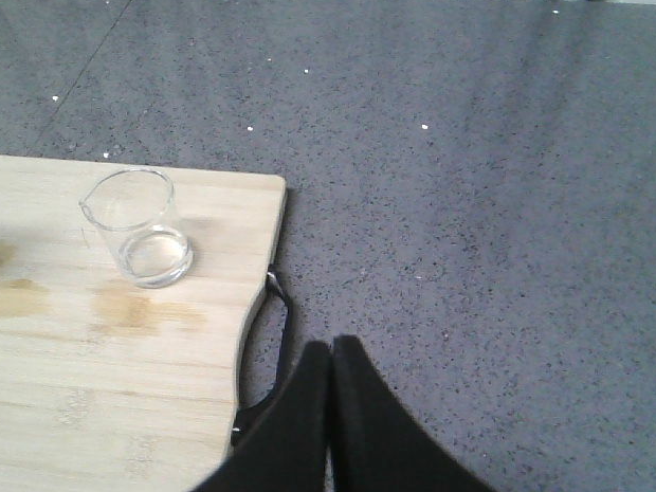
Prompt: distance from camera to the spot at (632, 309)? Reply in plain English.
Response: Estimated at 33.6 centimetres.

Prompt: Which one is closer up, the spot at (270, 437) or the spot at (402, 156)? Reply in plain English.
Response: The nearer one is the spot at (270, 437).

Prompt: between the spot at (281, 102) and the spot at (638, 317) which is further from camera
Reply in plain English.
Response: The spot at (281, 102), by depth.

